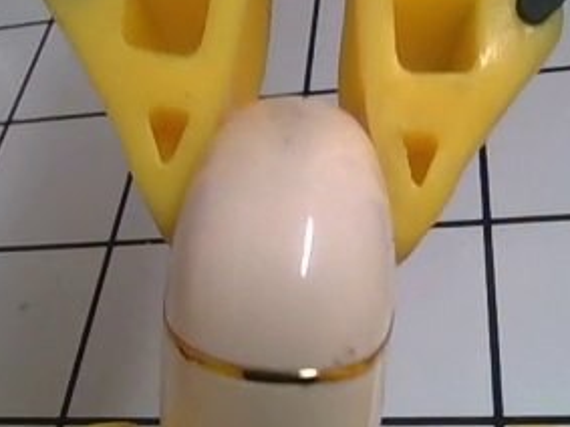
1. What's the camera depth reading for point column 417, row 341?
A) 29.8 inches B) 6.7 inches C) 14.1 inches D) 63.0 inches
C
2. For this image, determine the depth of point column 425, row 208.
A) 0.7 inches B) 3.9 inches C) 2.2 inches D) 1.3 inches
B
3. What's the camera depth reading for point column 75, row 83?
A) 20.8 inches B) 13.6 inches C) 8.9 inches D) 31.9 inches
A
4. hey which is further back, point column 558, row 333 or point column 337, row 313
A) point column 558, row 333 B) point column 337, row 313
A
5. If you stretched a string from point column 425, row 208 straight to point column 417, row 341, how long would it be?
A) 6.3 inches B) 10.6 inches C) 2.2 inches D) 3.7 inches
B
